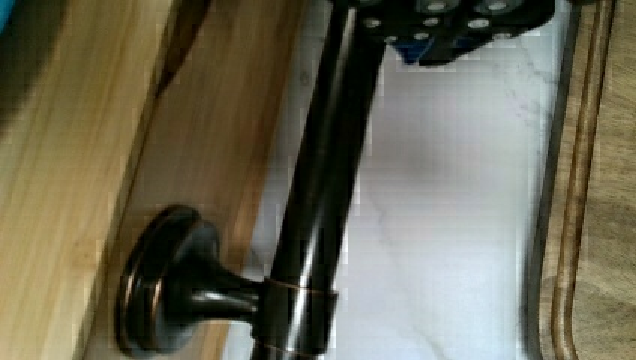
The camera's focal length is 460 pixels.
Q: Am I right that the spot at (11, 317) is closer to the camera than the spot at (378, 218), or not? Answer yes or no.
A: yes
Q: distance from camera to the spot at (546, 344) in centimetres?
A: 20
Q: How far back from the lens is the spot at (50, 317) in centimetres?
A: 11
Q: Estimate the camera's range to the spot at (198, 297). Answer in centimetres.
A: 13
